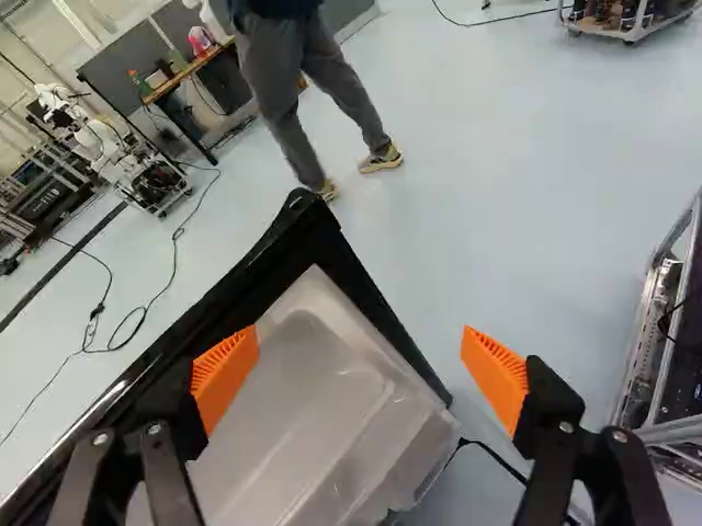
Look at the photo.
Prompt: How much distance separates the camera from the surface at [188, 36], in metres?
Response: 2.401

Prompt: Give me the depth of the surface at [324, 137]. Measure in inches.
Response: 80.7

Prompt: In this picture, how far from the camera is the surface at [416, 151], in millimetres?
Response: 1517

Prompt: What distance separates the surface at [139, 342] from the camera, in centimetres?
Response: 152.5

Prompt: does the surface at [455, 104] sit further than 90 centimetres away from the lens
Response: yes

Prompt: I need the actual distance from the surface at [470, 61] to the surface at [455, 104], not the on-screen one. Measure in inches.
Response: 21.7

